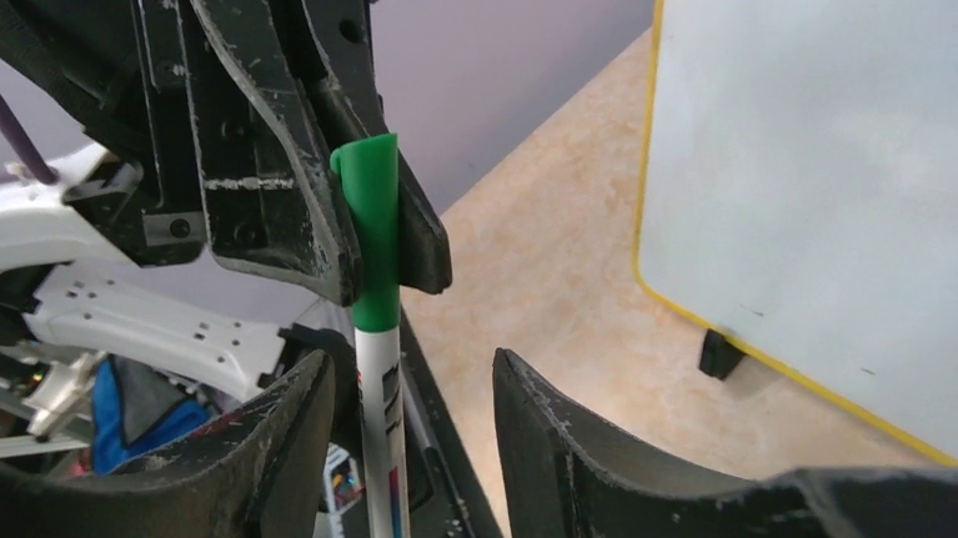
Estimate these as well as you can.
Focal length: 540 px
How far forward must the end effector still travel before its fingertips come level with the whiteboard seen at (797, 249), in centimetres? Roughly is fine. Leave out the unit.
12
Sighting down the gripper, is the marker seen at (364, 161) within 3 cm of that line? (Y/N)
N
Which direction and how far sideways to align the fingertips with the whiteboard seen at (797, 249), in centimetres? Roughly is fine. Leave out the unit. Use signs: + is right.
+21
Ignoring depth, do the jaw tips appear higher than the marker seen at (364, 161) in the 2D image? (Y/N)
N
